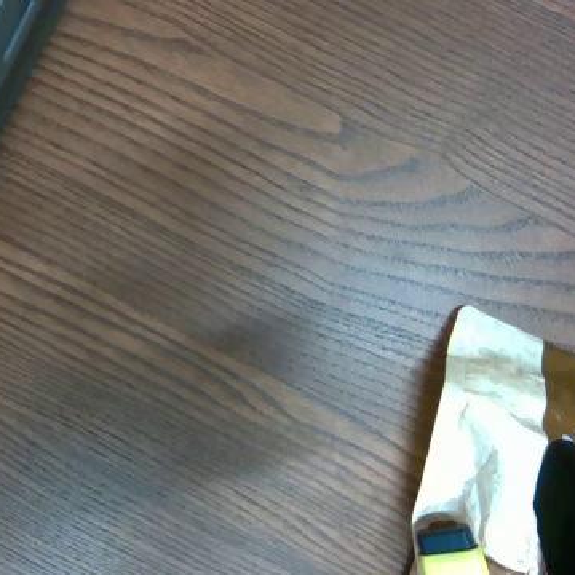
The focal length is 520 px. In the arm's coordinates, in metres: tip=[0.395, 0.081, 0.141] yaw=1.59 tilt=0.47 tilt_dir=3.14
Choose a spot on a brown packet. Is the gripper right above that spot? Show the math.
Brown packet: pixel (532, 396)
Going straight down, the gripper lands at: (232, 366)
Gap right in the image ≈ 0.130 m
Gap up in the image ≈ -0.010 m
Image right, in the arm's axes = (cos(yaw), sin(yaw)) = (cos(1.59), sin(1.59)) = (-0.019, 1.000)
Image up, in the arm's axes = (-sin(yaw), cos(yaw)) = (-1.000, -0.019)
Move = gap right · image right + gap up · image up = 0.130 · (-0.019, 1.000) + (-0.010) · (-1.000, -0.019) = (0.008, 0.130) m
New position = tip + move = (0.395, 0.081) + (0.008, 0.130) = (0.403, 0.211) m
Length of the move = √(0.008² + 0.130²) = 0.130 m
Lined up (within 0.02 m)? 0.130 ≥ 0.02, so no
